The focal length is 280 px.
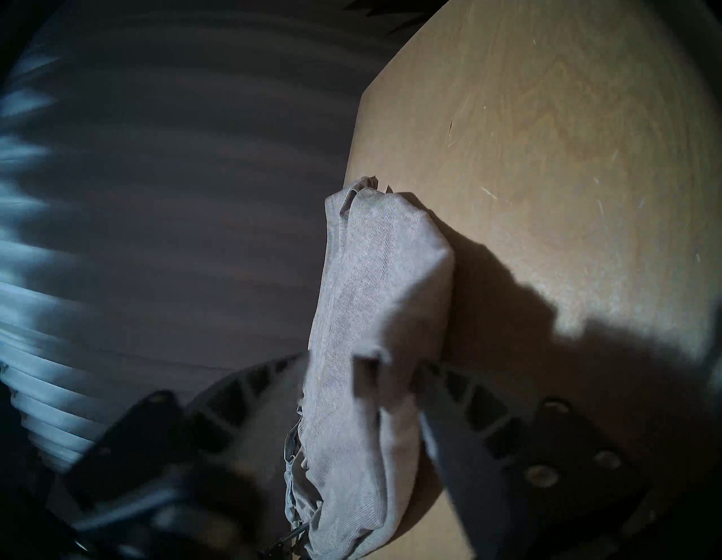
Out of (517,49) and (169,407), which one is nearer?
(169,407)

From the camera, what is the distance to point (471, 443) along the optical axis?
2.44 inches

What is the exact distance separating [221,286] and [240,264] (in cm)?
12.4

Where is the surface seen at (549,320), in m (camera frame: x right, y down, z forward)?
(0.066, 0.015, 0.088)

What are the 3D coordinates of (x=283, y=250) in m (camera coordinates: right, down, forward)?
(-0.294, -0.113, 1.085)

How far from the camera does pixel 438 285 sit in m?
0.132

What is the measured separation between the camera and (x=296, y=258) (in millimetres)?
1106

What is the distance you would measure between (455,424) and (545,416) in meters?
0.023

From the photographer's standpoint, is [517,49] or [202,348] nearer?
[517,49]

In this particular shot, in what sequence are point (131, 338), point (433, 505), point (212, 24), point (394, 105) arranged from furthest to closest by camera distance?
point (131, 338)
point (212, 24)
point (394, 105)
point (433, 505)

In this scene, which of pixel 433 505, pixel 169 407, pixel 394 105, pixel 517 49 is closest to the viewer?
pixel 169 407

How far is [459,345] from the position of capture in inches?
5.30

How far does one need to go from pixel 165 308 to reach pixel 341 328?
3.788 feet

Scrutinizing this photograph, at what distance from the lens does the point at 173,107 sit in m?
0.826

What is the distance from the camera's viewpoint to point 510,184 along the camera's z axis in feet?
0.373

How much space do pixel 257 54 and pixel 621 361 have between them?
1157 millimetres

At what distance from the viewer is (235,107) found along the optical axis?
0.866m

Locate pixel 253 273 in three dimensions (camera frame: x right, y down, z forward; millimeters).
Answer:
(-422, -22, 1100)

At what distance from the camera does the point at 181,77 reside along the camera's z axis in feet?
2.603

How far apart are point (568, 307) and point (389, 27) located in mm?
1170

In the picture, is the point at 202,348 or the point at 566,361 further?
the point at 202,348

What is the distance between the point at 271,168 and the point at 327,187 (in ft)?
0.698

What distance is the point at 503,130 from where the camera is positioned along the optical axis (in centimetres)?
11.9
